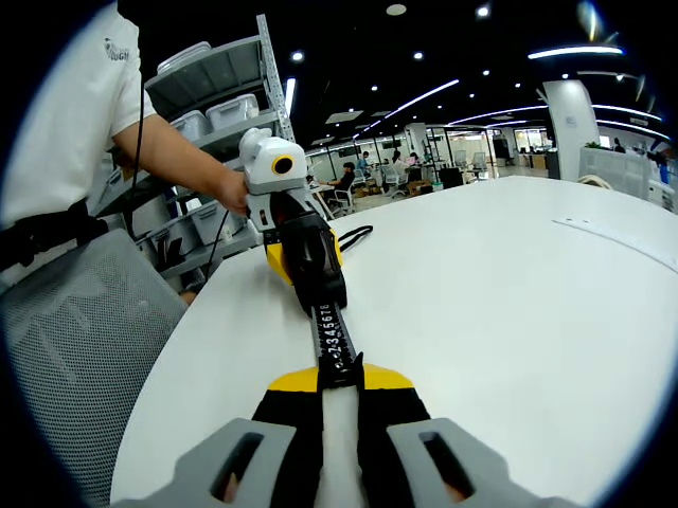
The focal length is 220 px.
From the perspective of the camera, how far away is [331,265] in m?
0.19

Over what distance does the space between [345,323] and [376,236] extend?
0.718 ft

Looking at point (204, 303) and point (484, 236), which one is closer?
point (484, 236)

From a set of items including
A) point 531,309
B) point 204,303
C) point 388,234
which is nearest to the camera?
point 531,309

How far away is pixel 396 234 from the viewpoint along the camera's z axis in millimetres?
348

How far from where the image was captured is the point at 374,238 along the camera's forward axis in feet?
1.17

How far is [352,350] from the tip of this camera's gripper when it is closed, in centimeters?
0.9

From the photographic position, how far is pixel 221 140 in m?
0.83

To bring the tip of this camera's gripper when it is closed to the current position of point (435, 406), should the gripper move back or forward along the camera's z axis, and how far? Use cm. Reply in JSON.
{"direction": "back", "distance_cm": 3.8}

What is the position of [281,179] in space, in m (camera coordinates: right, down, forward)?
(-0.075, -0.102, 0.256)

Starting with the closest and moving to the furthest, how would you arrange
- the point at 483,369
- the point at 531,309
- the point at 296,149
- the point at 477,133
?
the point at 483,369
the point at 531,309
the point at 296,149
the point at 477,133

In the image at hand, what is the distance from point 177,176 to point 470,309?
0.43 meters

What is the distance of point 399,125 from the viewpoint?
5.23m

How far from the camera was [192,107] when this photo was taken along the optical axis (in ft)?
3.51

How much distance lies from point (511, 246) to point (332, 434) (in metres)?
0.26

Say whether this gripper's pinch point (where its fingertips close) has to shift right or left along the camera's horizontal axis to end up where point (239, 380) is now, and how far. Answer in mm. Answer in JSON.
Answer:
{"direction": "left", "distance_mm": 79}

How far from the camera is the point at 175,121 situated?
0.78 meters

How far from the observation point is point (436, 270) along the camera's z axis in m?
0.21

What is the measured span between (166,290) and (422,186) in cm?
444.9

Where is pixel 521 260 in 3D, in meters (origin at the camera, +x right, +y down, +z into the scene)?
(0.183, -0.001, 0.175)

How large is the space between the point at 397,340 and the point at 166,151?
416 mm

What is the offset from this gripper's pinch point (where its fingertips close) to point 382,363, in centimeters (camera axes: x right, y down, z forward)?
(2.1, 0.1, 0.1)

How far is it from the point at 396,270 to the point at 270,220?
0.16 metres

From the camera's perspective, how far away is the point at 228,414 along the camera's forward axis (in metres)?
0.11

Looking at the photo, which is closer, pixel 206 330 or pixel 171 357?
pixel 171 357

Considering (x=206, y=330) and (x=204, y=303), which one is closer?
(x=206, y=330)

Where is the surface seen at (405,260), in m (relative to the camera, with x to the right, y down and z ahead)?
(0.073, -0.001, 0.253)
